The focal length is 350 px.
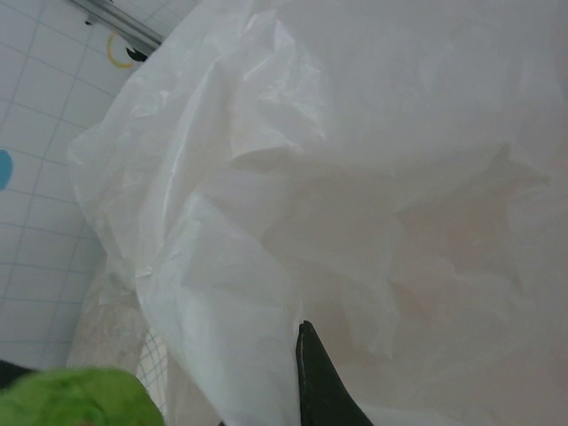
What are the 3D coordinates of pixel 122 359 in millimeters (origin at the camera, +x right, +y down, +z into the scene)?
(-237, 211, 497)

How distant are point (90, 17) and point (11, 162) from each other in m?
0.331

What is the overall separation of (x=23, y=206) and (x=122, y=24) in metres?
0.418

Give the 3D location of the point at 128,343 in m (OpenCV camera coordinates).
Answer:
(-0.229, 0.188, 0.497)

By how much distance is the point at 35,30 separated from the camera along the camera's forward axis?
63.9cm

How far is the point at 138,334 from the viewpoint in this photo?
0.483 meters

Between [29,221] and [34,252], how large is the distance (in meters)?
0.060

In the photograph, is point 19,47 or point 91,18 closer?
point 19,47

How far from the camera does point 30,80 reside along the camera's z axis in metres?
0.638

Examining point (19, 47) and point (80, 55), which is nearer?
point (19, 47)

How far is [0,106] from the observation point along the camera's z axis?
61.1 centimetres

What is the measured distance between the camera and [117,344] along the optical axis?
1.713ft

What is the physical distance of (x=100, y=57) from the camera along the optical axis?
2.359 ft

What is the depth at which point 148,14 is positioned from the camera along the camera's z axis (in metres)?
0.706

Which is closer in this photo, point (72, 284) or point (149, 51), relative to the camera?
point (72, 284)

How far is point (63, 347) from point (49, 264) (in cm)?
17.4

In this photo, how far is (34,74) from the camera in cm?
64.1

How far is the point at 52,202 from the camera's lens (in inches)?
26.43

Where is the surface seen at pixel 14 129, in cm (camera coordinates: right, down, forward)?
(-49.7, -15.4, 62.6)

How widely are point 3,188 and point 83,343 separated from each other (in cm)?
31.5

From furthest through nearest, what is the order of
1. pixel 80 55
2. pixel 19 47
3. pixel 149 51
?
pixel 149 51, pixel 80 55, pixel 19 47

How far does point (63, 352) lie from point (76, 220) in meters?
0.269

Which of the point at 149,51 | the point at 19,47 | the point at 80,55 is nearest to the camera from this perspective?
the point at 19,47
